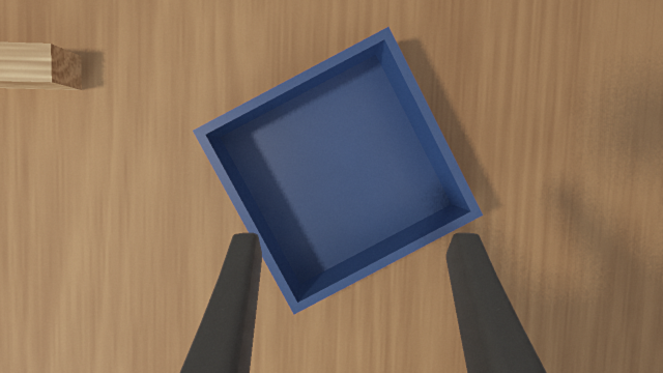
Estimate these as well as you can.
<question>Camera distance of the spot at pixel x=480, y=61 (centimeters)? Just the number.</question>
<answer>26.6</answer>
<question>Find the depth of the block at x=38, y=66. Give it in centimeters. Just the number.</question>
<answer>23.0</answer>
<question>Camera distance of the tray at x=339, y=170 (centimeters)? Just the number.</question>
<answer>26.5</answer>
<question>How much is the distance from the block at x=38, y=66 to the spot at pixel x=96, y=18 (centimeters)? Just the number.</question>
<answer>4.8</answer>
<question>what depth is the spot at pixel x=458, y=37 at
Give it in centimeters. Just the number.</question>
<answer>26.5</answer>
<question>From where this photo was taken, how far away is the spot at pixel x=96, y=18 (centimeters)? Just the number.</question>
<answer>25.7</answer>
<question>Estimate how far from the lens the spot at pixel x=269, y=108 is. Give it in centimeters. Just the number.</question>
<answer>25.2</answer>
